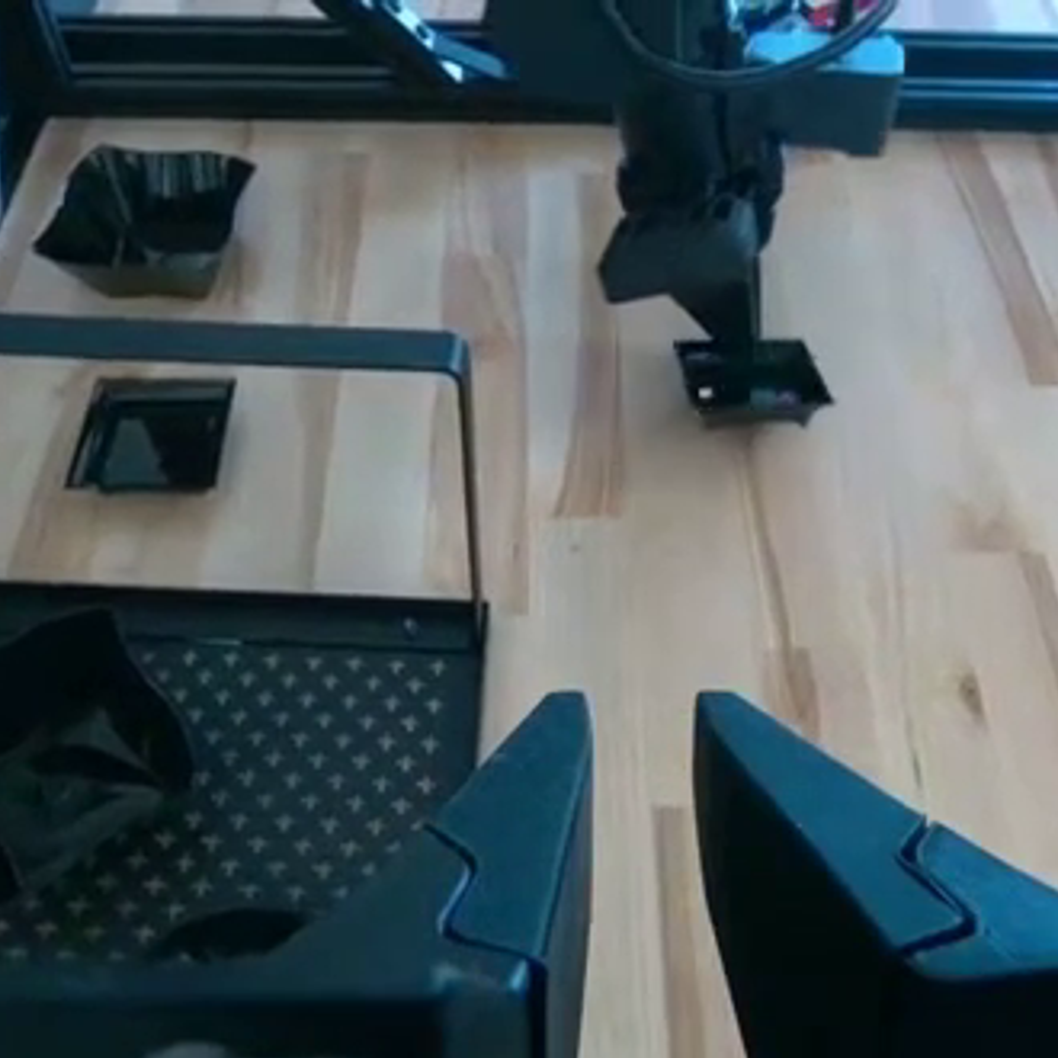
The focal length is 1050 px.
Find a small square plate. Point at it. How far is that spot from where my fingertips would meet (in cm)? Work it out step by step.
Where the fingertips would meet: pixel (668, 753), depth: about 10.9 cm
Small square plate: pixel (155, 434), depth: about 45.3 cm
Ahead = object depth - fingertip depth = 45.3 - 10.9 = 34.4 cm
Right of the fingertips: about -19.0 cm
Down from the fingertips: about -8.0 cm
Distance = sqrt(ahead^2 + right^2 + down^2) = sqrt(34.4^2 + (-19.0)^2 + (-8.0)^2) = 40.1 cm
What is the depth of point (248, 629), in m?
0.409
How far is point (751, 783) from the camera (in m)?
0.086
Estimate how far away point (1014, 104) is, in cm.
60.6
